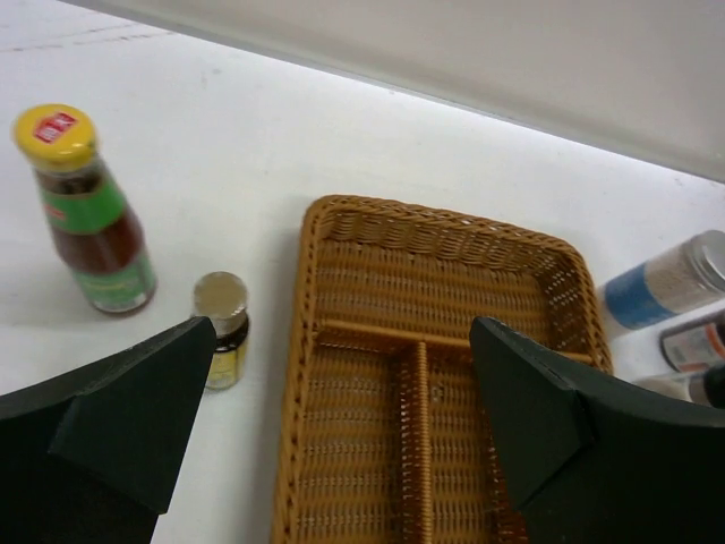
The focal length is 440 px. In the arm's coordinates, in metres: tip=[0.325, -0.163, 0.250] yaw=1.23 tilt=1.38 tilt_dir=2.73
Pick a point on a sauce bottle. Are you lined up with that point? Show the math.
Sauce bottle: at (96, 232)
Spot straight below the gripper: (255, 433)
Gap right in the image ≈ -0.115 m
Gap up in the image ≈ 0.087 m
Image right, in the arm's axes = (cos(yaw), sin(yaw)) = (cos(1.23), sin(1.23)) = (0.334, 0.942)
Image up, in the arm's axes = (-sin(yaw), cos(yaw)) = (-0.942, 0.334)
Move = gap right · image right + gap up · image up = -0.115 · (0.334, 0.942) + 0.087 · (-0.942, 0.334) = (-0.120, -0.079) m
Goal = tip + move = (0.325, -0.163) + (-0.120, -0.079) = (0.205, -0.242) m
Length of the move = √((-0.120)² + (-0.079)²) = 0.144 m
Lined up (within 0.02 m)? 0.144 ≥ 0.02, so no
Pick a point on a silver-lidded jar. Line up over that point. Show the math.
Silver-lidded jar: at (220, 291)
Spot straight below the gripper: (255, 433)
Gap right in the image ≈ -0.041 m
Gap up in the image ≈ 0.048 m
Image right, in the arm's axes = (cos(yaw), sin(yaw)) = (cos(1.23), sin(1.23)) = (0.334, 0.942)
Image up, in the arm's axes = (-sin(yaw), cos(yaw)) = (-0.942, 0.334)
Move = gap right · image right + gap up · image up = -0.041 · (0.334, 0.942) + 0.048 · (-0.942, 0.334) = (-0.059, -0.023) m
Goal = tip + move = (0.325, -0.163) + (-0.059, -0.023) = (0.266, -0.186) m
Length of the move = √((-0.059)² + (-0.023)²) = 0.063 m
Lined up already (within 0.02 m)? 0.063 ≥ 0.02, so no
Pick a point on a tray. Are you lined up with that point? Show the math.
Tray: at (389, 450)
Spot straight below the gripper: (255, 433)
Gap right in the image ≈ 0.109 m
Gap up in the image ≈ -0.010 m
Image right, in the arm's axes = (cos(yaw), sin(yaw)) = (cos(1.23), sin(1.23)) = (0.334, 0.942)
Image up, in the arm's axes = (-sin(yaw), cos(yaw)) = (-0.942, 0.334)
Move = gap right · image right + gap up · image up = 0.109 · (0.334, 0.942) + (-0.010) · (-0.942, 0.334) = (0.046, 0.099) m
Goal = tip + move = (0.325, -0.163) + (0.046, 0.099) = (0.371, -0.064) m
Length of the move = √(0.046² + 0.099²) = 0.109 m
Lined up (within 0.02 m)? 0.109 ≥ 0.02, so no
